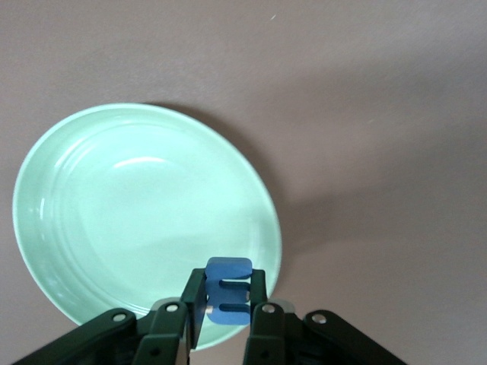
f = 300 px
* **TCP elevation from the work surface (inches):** 3
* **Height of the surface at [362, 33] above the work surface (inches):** 0
